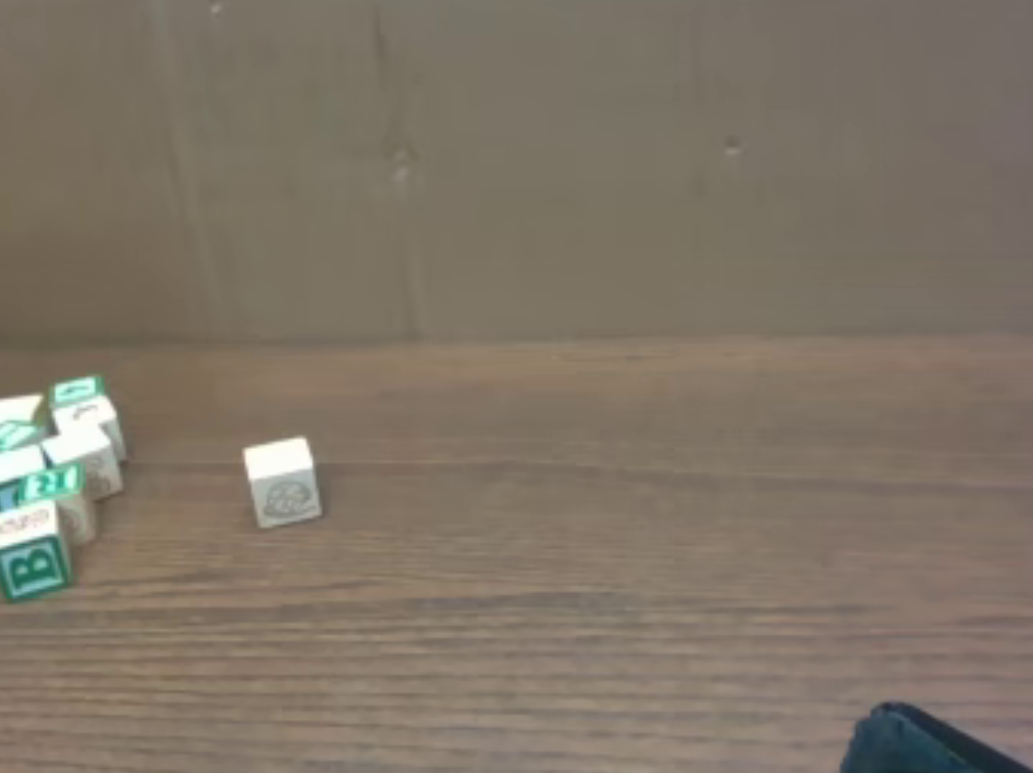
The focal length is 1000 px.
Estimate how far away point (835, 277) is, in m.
0.571
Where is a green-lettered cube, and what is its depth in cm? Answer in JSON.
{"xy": [22, 532], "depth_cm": 44.0}
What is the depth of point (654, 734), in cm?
32.9
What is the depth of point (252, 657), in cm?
39.0
